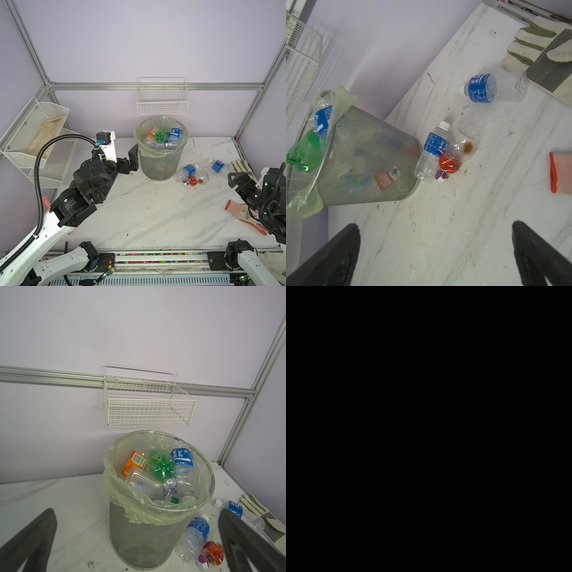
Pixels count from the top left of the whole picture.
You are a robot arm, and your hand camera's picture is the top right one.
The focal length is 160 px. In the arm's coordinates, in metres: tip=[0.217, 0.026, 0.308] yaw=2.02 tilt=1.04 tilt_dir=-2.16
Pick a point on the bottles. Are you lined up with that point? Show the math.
Bottles: pixel (433, 150)
Where the gripper would land, going straight down: (532, 212)
Gap right in the image ≈ -0.194 m
Gap up in the image ≈ 0.138 m
Image right, in the arm's axes = (cos(yaw), sin(yaw)) = (cos(2.02), sin(2.02)) = (-0.434, 0.901)
Image up, in the arm's axes = (-sin(yaw), cos(yaw)) = (-0.901, -0.434)
Move = gap right × image right + gap up × image up = -0.194 × (-0.434, 0.901) + 0.138 × (-0.901, -0.434) = (-0.040, -0.235) m
New position = tip + move = (0.217, 0.026) + (-0.040, -0.235) = (0.177, -0.209) m
Distance to move = √((-0.040)² + (-0.235)²) = 0.238 m
Lined up (within 0.02 m)? 0.238 ≥ 0.02, so no
